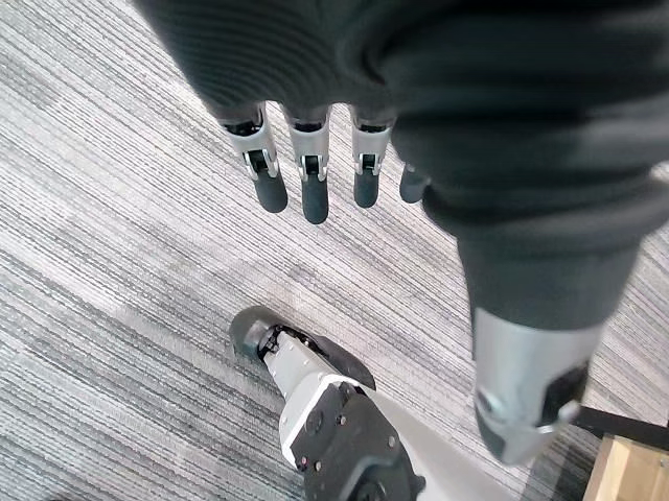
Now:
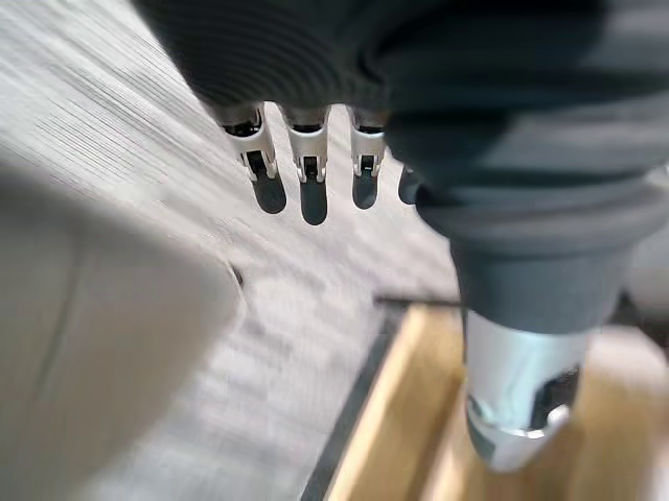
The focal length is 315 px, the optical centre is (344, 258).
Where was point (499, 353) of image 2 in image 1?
on the gripper
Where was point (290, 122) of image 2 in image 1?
on the gripper
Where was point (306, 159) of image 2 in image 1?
on the gripper
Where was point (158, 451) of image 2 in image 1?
out of view
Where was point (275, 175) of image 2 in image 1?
on the gripper
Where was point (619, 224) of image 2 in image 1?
on the gripper
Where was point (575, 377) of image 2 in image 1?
on the gripper
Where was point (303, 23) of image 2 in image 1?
on the gripper
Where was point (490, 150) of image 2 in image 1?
on the gripper
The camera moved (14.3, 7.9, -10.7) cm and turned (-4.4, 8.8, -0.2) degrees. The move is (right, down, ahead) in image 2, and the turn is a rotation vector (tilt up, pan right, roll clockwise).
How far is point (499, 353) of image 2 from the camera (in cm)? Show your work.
Same point in image 1: it moves with the camera, so can't triangulate
Estimated depth ≈ 6.3 cm
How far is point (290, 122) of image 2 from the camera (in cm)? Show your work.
Same point in image 1: it moves with the camera, so can't triangulate
Estimated depth ≈ 12.1 cm
